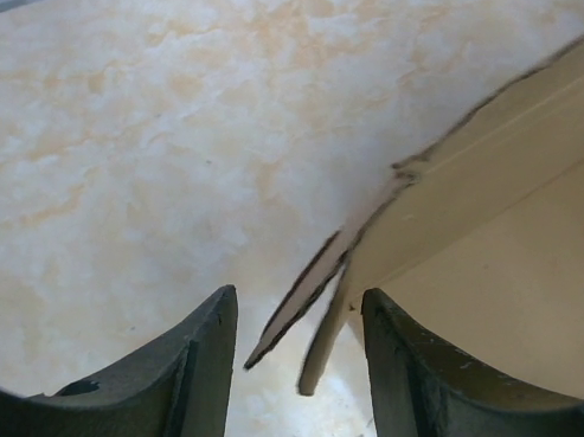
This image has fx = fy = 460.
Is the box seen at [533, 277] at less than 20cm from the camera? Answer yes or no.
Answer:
no
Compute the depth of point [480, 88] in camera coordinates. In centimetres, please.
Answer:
Looks like 40.1cm.
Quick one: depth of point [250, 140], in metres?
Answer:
Roughly 0.387m from the viewpoint.
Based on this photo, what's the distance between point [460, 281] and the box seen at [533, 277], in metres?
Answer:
Looks like 0.060m.
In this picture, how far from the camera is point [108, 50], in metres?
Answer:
Looks like 0.402m.
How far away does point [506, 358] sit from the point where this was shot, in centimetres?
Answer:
Point [506, 358] sits about 35.0cm away.
